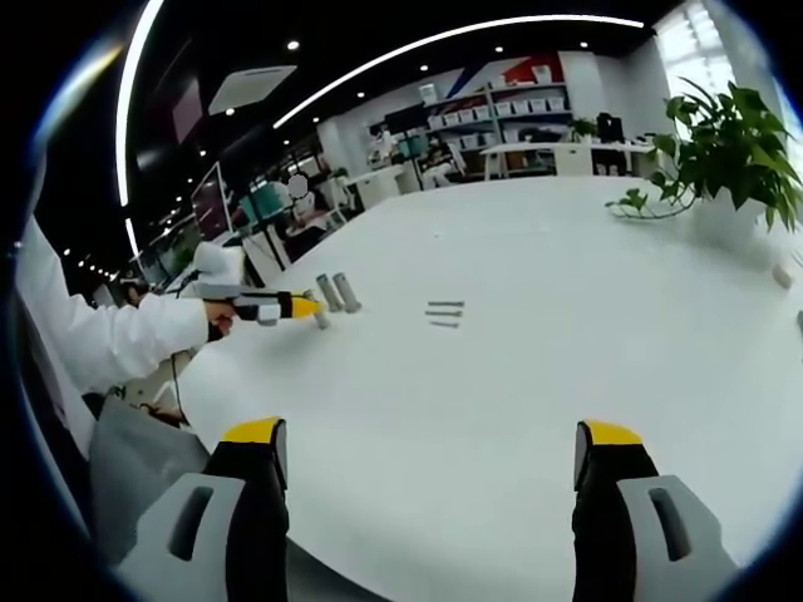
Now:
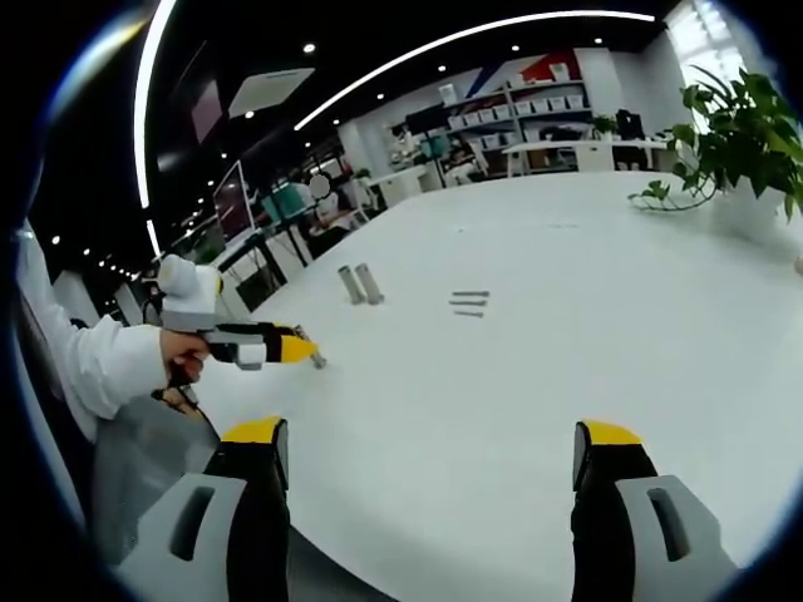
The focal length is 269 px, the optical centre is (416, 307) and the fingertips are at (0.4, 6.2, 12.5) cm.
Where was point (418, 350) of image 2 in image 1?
[396, 361]
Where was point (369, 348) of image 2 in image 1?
[347, 358]
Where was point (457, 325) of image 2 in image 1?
[435, 335]
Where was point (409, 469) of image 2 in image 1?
[392, 476]
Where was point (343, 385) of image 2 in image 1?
[323, 395]
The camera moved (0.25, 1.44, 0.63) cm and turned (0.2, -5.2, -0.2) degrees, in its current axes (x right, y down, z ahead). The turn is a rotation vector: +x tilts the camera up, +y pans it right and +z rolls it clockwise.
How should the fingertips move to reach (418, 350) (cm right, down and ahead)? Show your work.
Same point in image 1: (396, 361)
Lens distortion: small
With the camera's turn undone = (396, 361) rotated by (-0.2, 5.2, 0.2) degrees = (420, 362)
Shift in y = 362 − 350 = 12 px
Pixels from centre = 362 − 307 = 55 px
Depth = (focal length × move down − pixels from centre × move ahead) / shift = (269 × 1.44 − 55 × 0.63) / 12 = (387.36 − 34.65) / 12 = 352.71 / 12 = 29.4 cm
Right of the camera = (x − centre x) × depth / focal length = (418 − 416) × 29.4 / 269 = 0.2 cm
Down from the camera = (y − centre y) × depth / focal length = (350 − 307) × 29.4 / 269 = 4.7 cm
Offset = (right, down, depth) − fingertips = (0.2, 4.7, 29.4) − (0.4, 6.2, 12.5) = (-0.2, -1.5, 16.9) cm
Between the fingers? no
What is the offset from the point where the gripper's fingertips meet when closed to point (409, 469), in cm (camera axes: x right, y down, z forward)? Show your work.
Same point in image 1: (392, 476)
Lens distortion: too large to triangulate
Depth by eye ≈ 17.9 cm
Right of the camera ≈ -0.6 cm
Down from the camera ≈ 12.4 cm
Offset = (right, down, depth) − fingertips = (-0.6, 12.4, 17.9) − (0.4, 6.2, 12.5) = (-1.0, 6.2, 5.4) cm
Between the fingers? no
